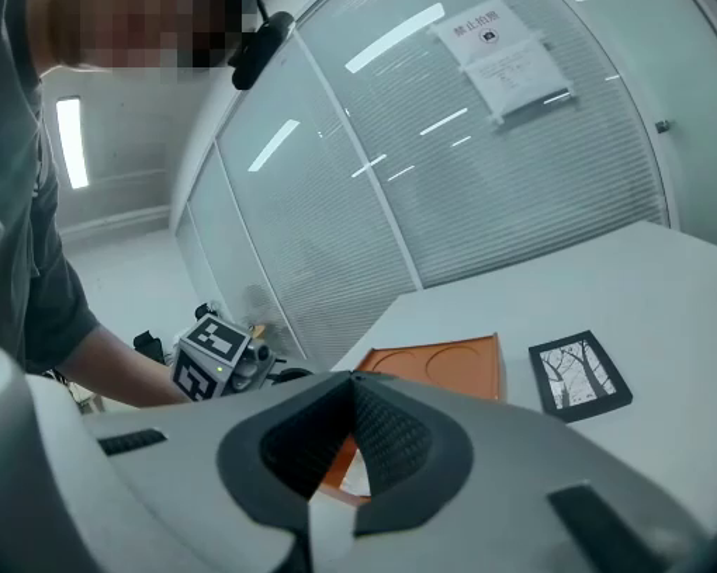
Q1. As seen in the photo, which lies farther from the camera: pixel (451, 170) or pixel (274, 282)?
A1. pixel (274, 282)

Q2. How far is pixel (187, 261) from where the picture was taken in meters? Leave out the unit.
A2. 2.56

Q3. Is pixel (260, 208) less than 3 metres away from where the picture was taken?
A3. yes

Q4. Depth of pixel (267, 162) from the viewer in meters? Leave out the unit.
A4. 1.10

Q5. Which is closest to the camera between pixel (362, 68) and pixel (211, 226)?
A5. pixel (362, 68)

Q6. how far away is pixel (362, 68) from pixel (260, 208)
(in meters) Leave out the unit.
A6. 1.03

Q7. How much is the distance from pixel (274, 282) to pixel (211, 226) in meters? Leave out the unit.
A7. 1.04

